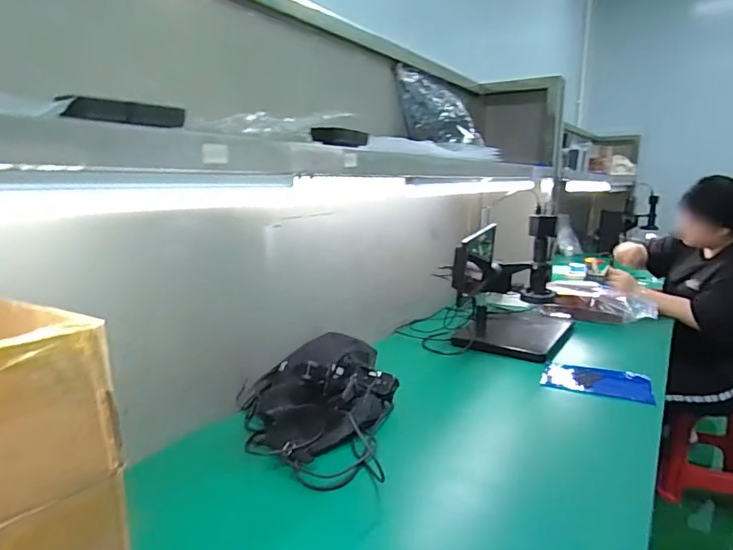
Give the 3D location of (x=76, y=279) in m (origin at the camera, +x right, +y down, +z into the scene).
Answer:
(-0.423, 0.007, 0.710)

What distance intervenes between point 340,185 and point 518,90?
1.01 metres

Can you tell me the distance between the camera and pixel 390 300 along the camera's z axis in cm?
144.3

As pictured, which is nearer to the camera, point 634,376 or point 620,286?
point 634,376

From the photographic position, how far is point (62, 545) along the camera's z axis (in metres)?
0.41

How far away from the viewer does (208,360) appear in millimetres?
901

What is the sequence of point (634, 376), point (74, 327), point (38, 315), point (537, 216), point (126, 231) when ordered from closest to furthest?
point (74, 327) → point (38, 315) → point (126, 231) → point (634, 376) → point (537, 216)

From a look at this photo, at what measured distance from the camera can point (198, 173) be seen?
484mm

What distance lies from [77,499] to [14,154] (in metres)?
0.29

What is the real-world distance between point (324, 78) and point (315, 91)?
0.04m

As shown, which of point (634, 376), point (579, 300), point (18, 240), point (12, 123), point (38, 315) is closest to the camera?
point (12, 123)

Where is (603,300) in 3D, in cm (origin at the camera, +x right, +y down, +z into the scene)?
(77.9, 8.4, 160.5)

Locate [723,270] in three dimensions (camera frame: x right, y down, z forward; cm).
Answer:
(131.4, -1.7, 179.2)

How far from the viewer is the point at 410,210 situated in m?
1.42

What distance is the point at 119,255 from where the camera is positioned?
0.75m

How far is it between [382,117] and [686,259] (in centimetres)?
138.6

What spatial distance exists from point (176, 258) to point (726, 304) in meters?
1.90

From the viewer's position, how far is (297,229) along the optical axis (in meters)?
1.06

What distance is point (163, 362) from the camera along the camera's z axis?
0.82m

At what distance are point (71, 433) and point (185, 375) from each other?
0.45 metres

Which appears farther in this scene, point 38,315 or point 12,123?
point 38,315

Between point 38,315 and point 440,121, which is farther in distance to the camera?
point 440,121

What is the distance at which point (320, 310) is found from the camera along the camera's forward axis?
119.9 cm
